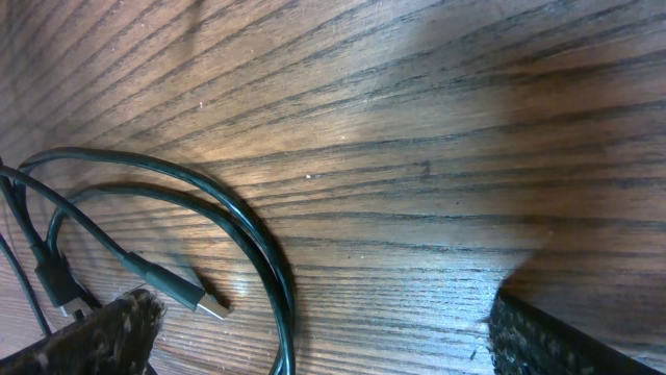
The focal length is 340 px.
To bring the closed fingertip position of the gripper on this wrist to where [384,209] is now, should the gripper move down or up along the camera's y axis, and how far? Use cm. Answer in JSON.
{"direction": "up", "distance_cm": 2.8}

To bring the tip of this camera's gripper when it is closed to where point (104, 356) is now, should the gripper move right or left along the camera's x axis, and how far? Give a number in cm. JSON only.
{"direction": "left", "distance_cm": 4.8}

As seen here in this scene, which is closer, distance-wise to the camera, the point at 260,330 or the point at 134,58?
the point at 134,58

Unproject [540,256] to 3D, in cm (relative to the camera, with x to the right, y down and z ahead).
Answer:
(5.5, 1.8, 8.7)

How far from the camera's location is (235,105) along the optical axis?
112mm

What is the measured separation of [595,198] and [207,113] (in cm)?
11.5

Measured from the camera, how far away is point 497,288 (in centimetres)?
9.5

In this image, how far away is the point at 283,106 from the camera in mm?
104

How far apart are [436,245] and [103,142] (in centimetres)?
14.5

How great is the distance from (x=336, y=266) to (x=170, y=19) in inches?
3.93

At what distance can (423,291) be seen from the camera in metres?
0.105

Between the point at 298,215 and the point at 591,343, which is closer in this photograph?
the point at 591,343

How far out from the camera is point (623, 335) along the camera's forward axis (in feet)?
0.278

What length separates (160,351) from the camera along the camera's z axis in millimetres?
190

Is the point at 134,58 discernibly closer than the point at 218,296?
Yes

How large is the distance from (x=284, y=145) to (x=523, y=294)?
0.269 ft

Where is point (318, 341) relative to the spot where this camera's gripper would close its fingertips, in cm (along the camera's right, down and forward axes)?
(-0.4, 2.6, 3.7)

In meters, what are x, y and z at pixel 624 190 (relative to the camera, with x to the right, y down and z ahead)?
(0.066, 0.001, 0.075)

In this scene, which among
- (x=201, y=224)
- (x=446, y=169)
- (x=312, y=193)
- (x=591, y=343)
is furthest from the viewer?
(x=201, y=224)

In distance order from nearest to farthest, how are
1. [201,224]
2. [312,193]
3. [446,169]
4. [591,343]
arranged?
1. [591,343]
2. [446,169]
3. [312,193]
4. [201,224]

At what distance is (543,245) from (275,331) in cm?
10.6

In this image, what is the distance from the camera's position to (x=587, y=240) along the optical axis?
0.081 metres

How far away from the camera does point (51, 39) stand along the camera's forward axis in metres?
0.140

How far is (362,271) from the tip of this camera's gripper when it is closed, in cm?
2.1

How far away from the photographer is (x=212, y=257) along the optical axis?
0.468 ft

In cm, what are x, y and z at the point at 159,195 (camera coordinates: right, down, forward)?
(-7.1, 0.4, 14.0)

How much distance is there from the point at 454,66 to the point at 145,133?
0.117 meters
